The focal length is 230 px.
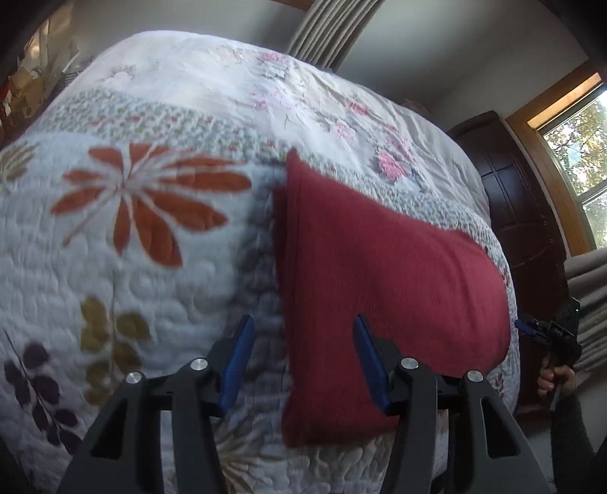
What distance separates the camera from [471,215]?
46.1 cm

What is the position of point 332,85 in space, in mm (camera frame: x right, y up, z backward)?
(119, 702, -753)

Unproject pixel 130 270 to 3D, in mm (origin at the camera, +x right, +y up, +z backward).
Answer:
(-118, -7, -129)

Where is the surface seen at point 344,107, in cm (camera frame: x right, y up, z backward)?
(15.2, 56.4, -72.9)

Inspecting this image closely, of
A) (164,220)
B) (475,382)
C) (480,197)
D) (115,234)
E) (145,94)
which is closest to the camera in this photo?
(475,382)

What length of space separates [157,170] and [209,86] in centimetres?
56.7

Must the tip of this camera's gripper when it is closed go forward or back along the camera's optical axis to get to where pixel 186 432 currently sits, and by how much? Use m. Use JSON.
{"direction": "back", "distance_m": 0.085}

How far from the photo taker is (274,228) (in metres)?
0.198

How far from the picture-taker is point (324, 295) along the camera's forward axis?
0.537 ft

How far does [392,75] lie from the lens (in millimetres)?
1248

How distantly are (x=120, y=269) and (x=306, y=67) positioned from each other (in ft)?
3.307

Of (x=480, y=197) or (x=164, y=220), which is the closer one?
(x=164, y=220)

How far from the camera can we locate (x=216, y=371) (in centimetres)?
7.3

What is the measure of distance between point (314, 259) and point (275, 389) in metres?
0.106

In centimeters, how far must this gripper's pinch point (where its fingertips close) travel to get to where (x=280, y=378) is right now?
7.2

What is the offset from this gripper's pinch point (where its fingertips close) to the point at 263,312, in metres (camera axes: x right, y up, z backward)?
(-0.031, -0.005, -0.046)

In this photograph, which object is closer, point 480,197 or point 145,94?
point 145,94

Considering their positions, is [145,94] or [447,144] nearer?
[145,94]

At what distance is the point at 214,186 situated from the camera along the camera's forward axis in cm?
17.8

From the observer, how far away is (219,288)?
16.1cm

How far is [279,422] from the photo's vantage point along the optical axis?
154mm

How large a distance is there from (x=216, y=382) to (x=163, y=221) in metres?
0.127

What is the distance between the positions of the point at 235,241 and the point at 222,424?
0.140m

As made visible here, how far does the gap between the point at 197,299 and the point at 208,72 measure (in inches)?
29.53

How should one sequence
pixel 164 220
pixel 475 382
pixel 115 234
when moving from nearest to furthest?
1. pixel 475 382
2. pixel 115 234
3. pixel 164 220

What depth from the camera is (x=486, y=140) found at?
996 millimetres

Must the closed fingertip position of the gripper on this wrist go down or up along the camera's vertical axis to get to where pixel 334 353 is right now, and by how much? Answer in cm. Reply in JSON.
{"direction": "down", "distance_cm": 2.9}
